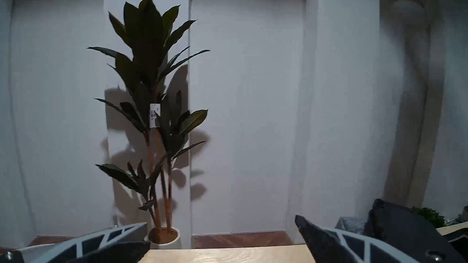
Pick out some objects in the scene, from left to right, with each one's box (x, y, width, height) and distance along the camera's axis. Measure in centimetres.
- white plant pot: [144, 227, 38, 23], 138.3 cm
- gray fabric: [335, 217, 32, 17], 30.2 cm
- green potted plant: [412, 206, 33, 23], 155.9 cm

